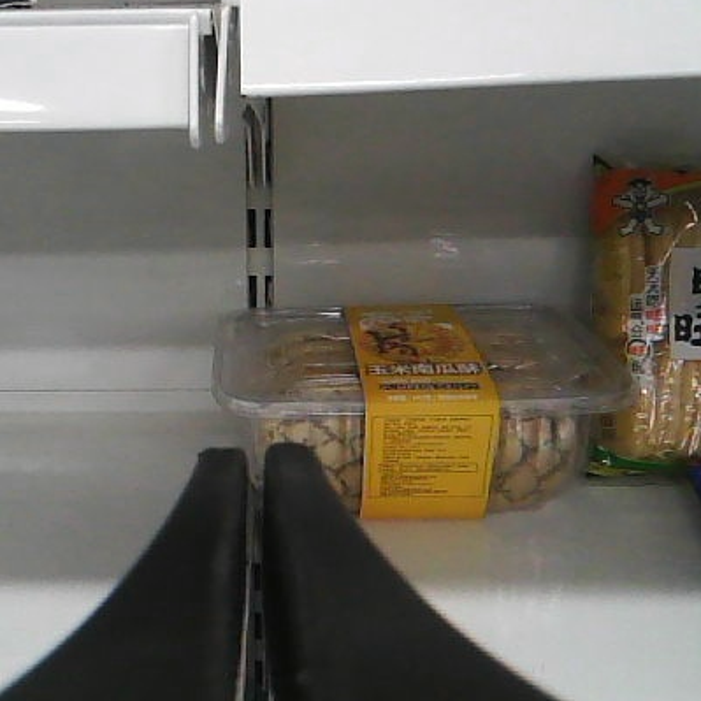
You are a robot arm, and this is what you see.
### Operator question: is the yellow label near x=419, y=410 on the right of the gripper?
a. No
b. Yes
b

### if the hand moves 200 mm straight ahead, does it still fall short of the yellow label near x=419, y=410
a. Yes
b. No
a

